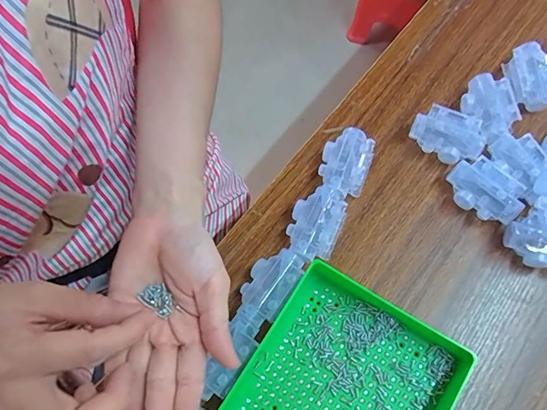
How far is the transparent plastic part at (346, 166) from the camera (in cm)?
38.3
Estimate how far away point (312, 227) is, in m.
0.35
